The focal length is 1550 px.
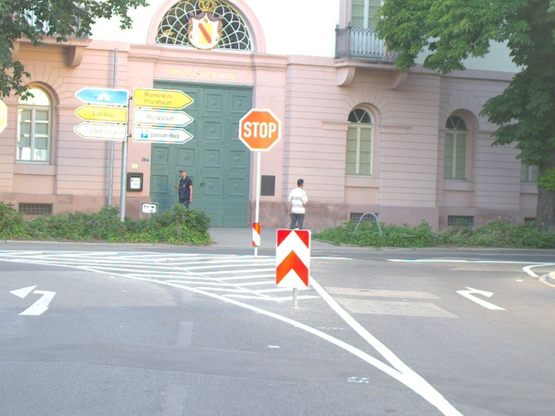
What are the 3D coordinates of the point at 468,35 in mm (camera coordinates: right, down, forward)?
(5471, -4914, 44452)

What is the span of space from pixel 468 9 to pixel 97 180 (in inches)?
477

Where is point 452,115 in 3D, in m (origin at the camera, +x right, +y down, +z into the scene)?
(5.85, -3.09, 51.93)

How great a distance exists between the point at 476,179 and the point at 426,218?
9.71 ft

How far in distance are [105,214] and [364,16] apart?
12494 mm

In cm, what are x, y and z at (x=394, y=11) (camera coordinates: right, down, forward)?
(348, -583, 4620)

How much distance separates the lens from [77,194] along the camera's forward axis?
46.2 m

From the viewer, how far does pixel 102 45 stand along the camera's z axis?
151ft

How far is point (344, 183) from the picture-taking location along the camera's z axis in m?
49.9

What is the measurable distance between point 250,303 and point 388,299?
303 centimetres

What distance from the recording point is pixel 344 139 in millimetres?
49858

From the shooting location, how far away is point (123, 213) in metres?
42.3

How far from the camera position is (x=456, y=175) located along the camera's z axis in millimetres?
52346

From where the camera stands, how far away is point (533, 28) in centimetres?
4333

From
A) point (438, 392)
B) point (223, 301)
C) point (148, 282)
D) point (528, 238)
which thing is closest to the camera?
point (438, 392)

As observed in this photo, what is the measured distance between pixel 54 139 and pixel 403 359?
32.9m

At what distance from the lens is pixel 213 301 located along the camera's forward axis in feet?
68.9

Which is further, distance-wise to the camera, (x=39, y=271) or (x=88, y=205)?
(x=88, y=205)

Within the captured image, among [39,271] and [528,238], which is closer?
[39,271]

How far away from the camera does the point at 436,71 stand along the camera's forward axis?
2014 inches

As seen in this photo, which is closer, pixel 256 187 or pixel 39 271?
pixel 39 271

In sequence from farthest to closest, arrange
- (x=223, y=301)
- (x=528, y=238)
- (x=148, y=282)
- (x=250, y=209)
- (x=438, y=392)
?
(x=250, y=209), (x=528, y=238), (x=148, y=282), (x=223, y=301), (x=438, y=392)

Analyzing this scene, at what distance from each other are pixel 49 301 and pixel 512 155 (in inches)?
1357
